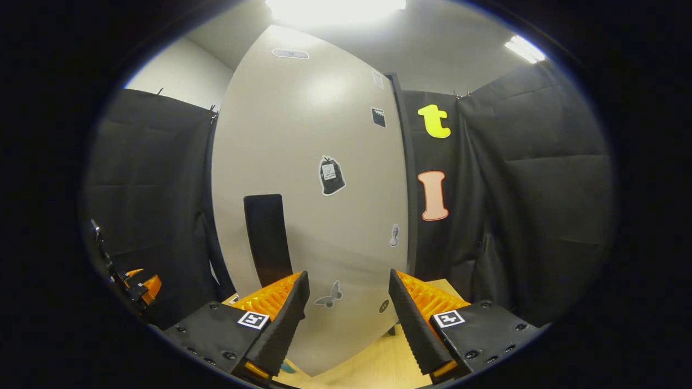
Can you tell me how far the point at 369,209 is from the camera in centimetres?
26.4

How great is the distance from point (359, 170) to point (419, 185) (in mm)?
741

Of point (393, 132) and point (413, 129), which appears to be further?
point (413, 129)

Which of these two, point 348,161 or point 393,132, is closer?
point 348,161

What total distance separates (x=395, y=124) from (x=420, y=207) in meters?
0.662

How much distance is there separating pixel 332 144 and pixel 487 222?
1008 mm

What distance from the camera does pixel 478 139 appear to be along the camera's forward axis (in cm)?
76.2

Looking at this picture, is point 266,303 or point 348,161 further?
point 348,161

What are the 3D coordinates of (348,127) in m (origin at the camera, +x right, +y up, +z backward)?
(0.003, 0.111, -0.238)

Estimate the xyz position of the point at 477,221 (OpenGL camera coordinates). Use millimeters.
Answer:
(749, -170, -786)

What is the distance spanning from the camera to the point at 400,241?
0.338 meters

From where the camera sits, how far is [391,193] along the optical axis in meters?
0.313

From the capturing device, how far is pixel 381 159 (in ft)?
0.968

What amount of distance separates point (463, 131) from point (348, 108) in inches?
39.88

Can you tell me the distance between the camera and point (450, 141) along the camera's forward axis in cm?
87.9

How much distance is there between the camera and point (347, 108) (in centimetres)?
23.8

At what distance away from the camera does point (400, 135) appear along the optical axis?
14.01 inches
